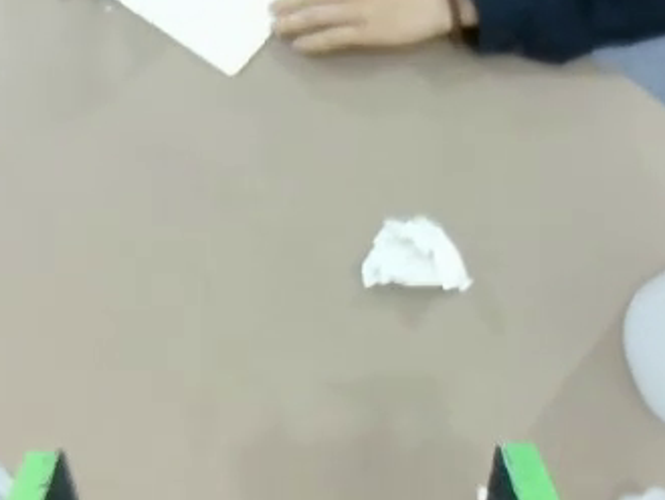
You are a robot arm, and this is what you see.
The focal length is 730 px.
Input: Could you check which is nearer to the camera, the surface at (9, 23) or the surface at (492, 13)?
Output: the surface at (492, 13)
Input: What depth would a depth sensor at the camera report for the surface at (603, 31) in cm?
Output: approximately 56.4 centimetres
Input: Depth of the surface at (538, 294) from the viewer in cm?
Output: approximately 55.3 centimetres
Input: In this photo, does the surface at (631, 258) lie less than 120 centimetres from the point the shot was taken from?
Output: yes
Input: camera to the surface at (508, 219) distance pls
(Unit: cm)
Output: approximately 56.9 centimetres
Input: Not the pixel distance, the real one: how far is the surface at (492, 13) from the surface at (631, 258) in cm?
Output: approximately 22.4 centimetres
